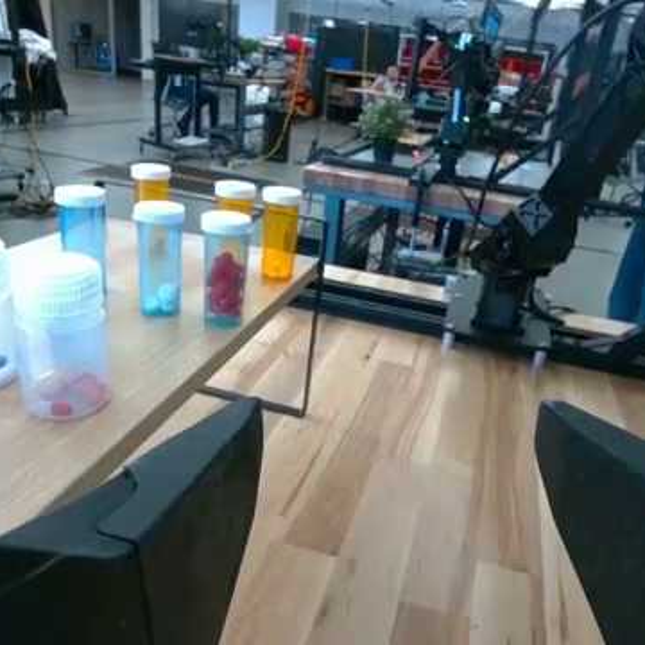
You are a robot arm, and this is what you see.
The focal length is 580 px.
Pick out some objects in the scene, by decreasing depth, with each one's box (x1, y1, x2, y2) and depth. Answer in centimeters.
black box: [262, 104, 292, 163], 542.1 cm
green potted plant: [357, 97, 412, 163], 188.0 cm
blue pill bottle: [54, 185, 106, 288], 32.7 cm
blue pill bottle: [133, 201, 186, 317], 31.5 cm
clear jar with white lid: [201, 210, 253, 328], 31.0 cm
clear jar with white lid: [13, 253, 111, 421], 23.1 cm

